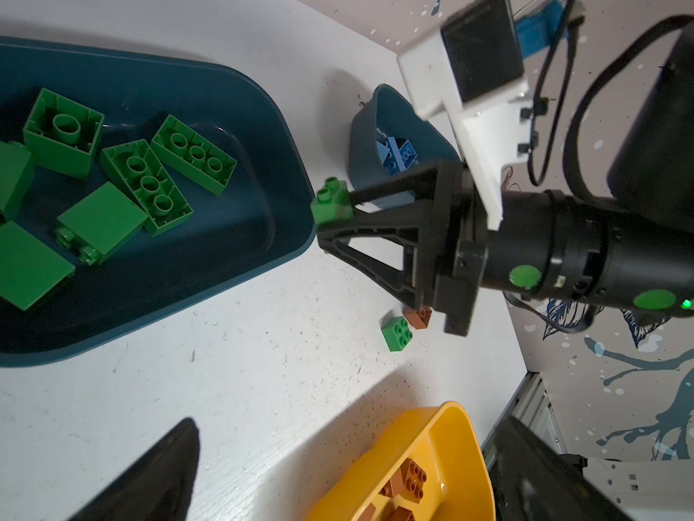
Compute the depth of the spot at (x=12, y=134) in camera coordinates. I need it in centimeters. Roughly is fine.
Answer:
20
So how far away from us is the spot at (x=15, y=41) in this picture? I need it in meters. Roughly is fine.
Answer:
0.17
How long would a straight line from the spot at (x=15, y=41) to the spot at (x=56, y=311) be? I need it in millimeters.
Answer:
147
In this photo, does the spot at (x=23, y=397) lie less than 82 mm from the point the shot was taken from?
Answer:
No
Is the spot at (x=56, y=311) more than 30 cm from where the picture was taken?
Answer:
No
